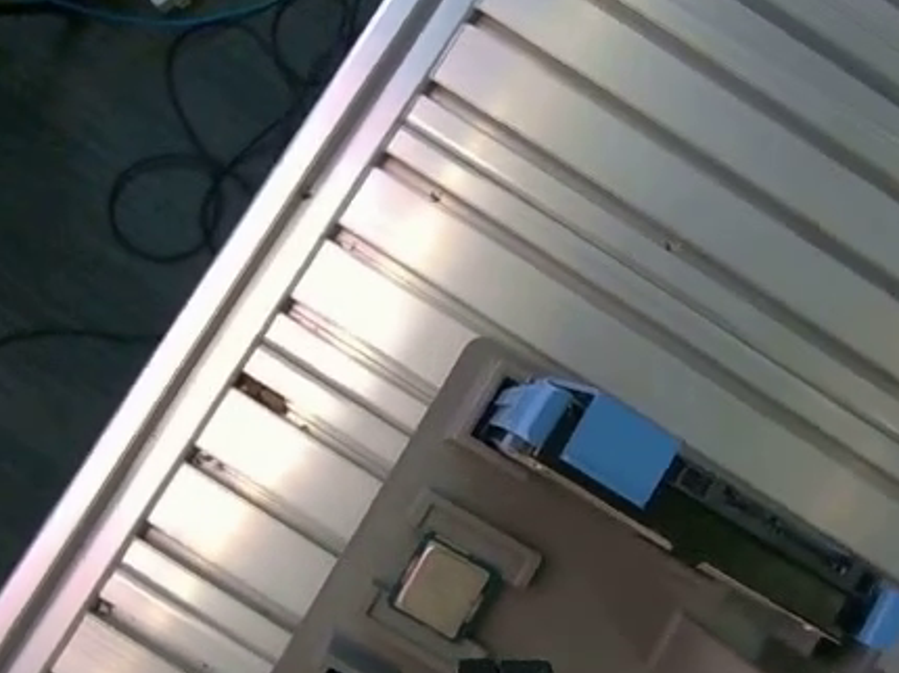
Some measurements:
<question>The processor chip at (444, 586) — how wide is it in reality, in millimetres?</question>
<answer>Around 35 mm.</answer>
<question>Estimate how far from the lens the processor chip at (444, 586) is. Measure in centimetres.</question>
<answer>Around 35.4 cm.</answer>
